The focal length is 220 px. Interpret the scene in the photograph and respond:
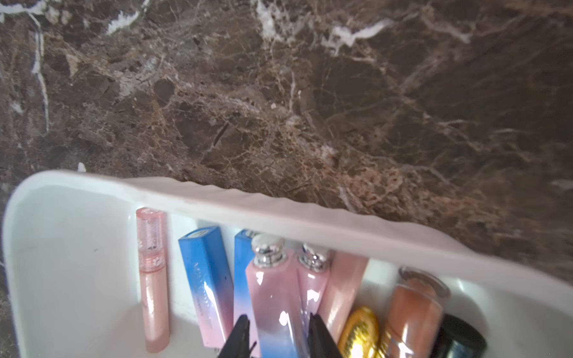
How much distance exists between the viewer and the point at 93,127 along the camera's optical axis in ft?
0.529

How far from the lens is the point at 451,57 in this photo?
4.07 inches

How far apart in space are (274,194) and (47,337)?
15.4cm

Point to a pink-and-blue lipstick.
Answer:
[272, 291]

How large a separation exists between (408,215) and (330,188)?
42 mm

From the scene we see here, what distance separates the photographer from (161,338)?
0.517ft

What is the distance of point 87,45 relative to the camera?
0.497 ft

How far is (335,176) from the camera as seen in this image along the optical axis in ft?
0.402

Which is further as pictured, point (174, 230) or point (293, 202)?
point (174, 230)

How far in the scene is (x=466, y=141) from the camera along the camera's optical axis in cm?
10.6

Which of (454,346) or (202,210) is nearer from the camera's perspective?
(202,210)

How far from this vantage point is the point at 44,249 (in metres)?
0.111

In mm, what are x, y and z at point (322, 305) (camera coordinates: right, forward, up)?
(19, 116, -64)

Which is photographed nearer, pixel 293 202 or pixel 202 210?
pixel 202 210

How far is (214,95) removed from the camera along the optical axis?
13.3cm

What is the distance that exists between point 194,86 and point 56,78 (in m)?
0.126

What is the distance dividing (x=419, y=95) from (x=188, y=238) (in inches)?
5.68

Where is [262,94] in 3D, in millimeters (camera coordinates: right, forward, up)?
(-14, 126, 45)
